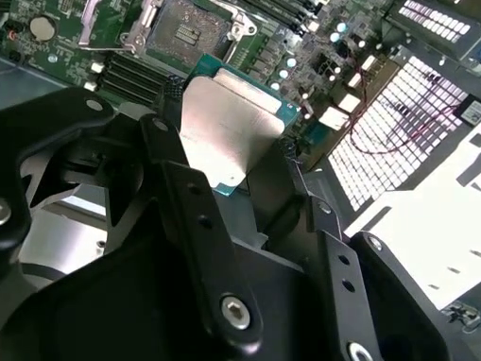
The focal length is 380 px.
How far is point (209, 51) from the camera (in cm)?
32.9
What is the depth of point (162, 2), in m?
0.31
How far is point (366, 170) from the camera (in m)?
0.29
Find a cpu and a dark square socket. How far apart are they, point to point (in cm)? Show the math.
Cpu: pixel (227, 124), depth ≈ 14.7 cm
Dark square socket: pixel (188, 27), depth ≈ 31.9 cm
Offset across the image ≈ 9.8 cm
Depth offset = 31.9 - 14.7 = 17.2 cm
Distance = √(offset across the image² + depth offset²) = √(9.8² + 17.2²) = 19.8 cm
